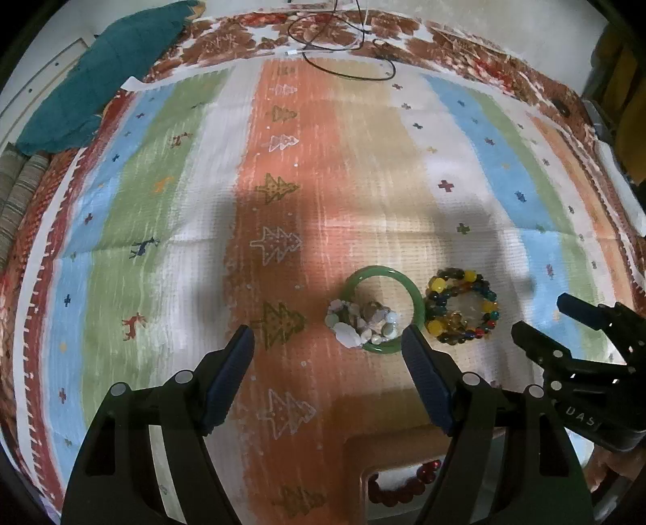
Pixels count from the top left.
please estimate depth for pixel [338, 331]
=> It's 18.4 cm away.
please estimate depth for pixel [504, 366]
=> It's 18.4 cm away.
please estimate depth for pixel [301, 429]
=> It's 15.4 cm away.
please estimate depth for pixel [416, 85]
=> It's 35.4 cm away.
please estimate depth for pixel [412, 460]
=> It's 10.0 cm away.
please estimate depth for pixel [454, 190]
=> It's 25.5 cm away.
